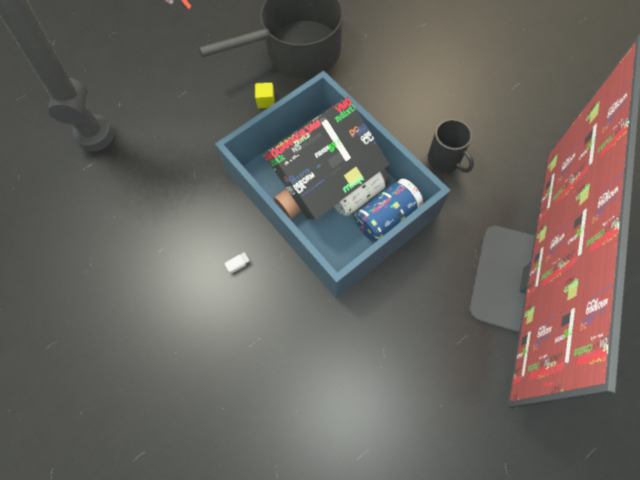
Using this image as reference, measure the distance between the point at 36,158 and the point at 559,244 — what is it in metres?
1.162

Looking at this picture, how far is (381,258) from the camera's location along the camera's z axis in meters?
1.004

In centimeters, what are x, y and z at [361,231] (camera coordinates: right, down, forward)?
(9.1, -1.9, 104.9)

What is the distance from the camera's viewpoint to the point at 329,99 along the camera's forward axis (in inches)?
44.11

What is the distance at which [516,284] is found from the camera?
39.22 inches

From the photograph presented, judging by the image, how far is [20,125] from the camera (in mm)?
1194

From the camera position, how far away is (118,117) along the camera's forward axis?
1196 mm

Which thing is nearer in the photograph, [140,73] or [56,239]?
[56,239]

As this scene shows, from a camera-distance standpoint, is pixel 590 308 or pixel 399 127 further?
pixel 399 127

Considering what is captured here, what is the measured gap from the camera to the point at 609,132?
0.728 meters

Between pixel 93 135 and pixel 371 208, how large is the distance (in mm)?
683

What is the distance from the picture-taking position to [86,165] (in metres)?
1.145

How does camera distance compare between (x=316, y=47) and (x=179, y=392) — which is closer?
(x=179, y=392)

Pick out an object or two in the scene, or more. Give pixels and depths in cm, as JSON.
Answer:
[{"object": "cube", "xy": [264, 95], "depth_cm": 115.8}, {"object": "monitor", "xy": [569, 254], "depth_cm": 75.1}]

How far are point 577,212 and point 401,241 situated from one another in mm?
346

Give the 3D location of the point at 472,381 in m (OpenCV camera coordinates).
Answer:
(0.298, 0.277, 0.935)

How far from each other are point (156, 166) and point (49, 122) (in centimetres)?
31.6

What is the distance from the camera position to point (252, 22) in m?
1.303
